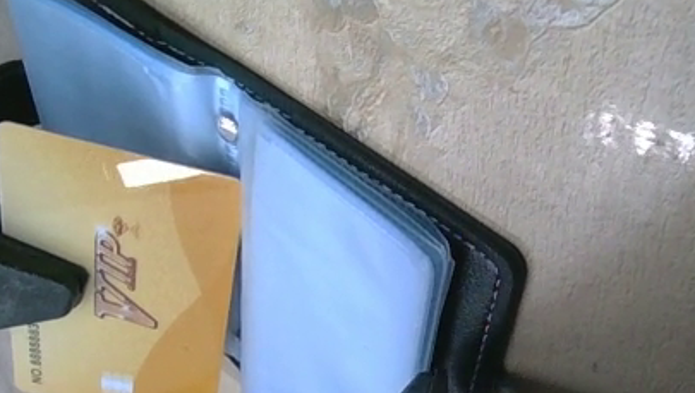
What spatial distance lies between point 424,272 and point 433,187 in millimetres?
17

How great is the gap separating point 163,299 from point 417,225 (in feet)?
0.283

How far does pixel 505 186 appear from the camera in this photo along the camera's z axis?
0.400 ft

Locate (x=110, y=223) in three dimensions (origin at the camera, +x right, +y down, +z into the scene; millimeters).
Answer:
(-54, 7, 186)

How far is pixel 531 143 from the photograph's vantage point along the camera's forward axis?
11.4 centimetres

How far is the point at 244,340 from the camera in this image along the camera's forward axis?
19.3cm

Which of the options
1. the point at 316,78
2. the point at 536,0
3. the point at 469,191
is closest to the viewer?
the point at 536,0

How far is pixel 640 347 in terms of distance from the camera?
4.40 inches

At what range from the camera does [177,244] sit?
0.185m

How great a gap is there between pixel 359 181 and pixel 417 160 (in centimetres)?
1.3

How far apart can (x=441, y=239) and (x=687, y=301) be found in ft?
0.147

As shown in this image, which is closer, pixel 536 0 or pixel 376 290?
pixel 536 0

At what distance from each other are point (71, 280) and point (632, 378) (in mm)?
139

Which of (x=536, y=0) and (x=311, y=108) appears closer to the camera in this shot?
(x=536, y=0)

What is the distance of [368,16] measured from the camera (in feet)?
0.436

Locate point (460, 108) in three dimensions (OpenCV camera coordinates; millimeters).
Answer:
(19, -15, 124)

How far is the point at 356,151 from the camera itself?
0.145 metres

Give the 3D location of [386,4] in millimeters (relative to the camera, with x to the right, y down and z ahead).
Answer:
(7, -32, 128)

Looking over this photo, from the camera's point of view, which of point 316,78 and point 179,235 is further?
point 179,235

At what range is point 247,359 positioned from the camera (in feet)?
0.641

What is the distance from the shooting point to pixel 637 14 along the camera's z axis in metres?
0.093

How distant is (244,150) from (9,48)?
143 mm

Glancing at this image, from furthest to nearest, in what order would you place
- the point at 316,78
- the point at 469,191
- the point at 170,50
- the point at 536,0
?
the point at 170,50 → the point at 316,78 → the point at 469,191 → the point at 536,0
